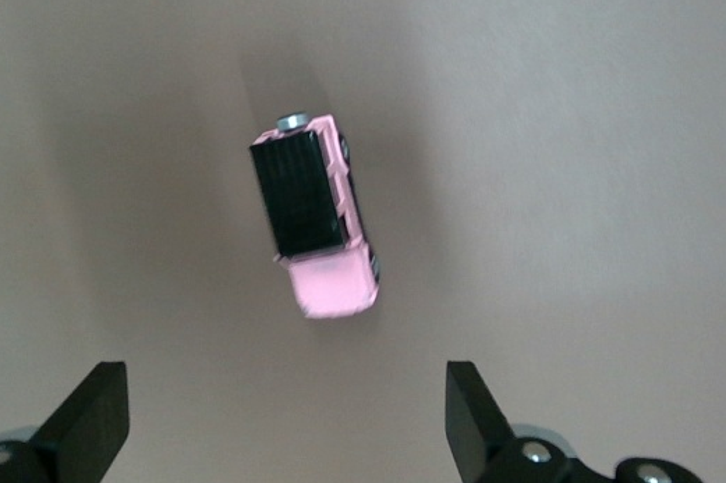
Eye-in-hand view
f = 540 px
jeep position in the image: <311, 217>
